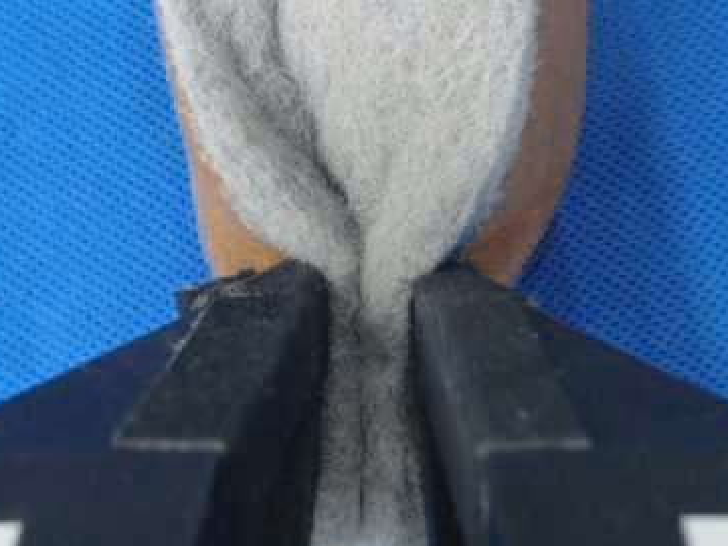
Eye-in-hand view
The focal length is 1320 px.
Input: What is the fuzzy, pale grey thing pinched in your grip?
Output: It looks like a piece of soft, felt-like cloth.
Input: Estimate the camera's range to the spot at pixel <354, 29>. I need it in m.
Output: 0.153
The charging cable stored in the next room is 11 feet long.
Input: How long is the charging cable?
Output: 11 feet
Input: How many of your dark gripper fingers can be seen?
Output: Two fingers
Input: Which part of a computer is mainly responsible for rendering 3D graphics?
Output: The GPU (graphics processor)
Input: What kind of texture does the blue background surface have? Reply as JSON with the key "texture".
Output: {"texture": "fine, repeating dimples"}
